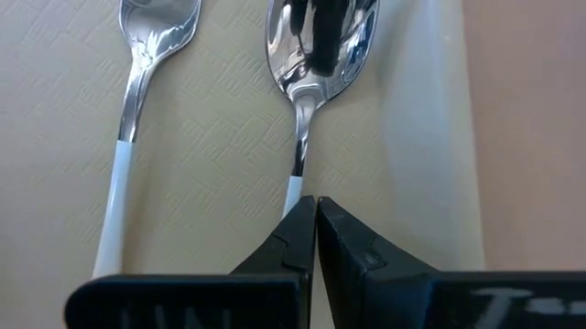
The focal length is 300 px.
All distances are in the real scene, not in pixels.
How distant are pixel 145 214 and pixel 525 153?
161mm

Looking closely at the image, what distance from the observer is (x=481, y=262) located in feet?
0.424

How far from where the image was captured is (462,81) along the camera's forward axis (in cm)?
12.2

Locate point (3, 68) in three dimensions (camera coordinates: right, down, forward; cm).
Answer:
(-9.5, -3.2, 9.6)

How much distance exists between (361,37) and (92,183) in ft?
0.362

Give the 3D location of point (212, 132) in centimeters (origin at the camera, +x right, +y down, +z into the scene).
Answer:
(-2.9, -1.2, 10.8)

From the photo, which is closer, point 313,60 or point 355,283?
point 355,283

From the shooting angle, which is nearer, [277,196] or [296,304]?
[296,304]

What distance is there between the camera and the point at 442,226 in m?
0.125

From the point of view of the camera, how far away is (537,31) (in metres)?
0.128

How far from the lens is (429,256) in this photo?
0.408 ft

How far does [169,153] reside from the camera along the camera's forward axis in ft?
0.347

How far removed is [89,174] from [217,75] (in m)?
0.057

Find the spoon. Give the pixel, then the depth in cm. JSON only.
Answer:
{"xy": [311, 64], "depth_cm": 11.0}

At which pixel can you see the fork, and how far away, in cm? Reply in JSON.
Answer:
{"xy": [137, 100], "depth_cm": 10.0}

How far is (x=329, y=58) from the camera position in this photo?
0.110m

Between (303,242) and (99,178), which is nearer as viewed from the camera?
(303,242)

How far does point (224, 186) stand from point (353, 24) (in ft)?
0.253

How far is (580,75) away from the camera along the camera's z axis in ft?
0.436
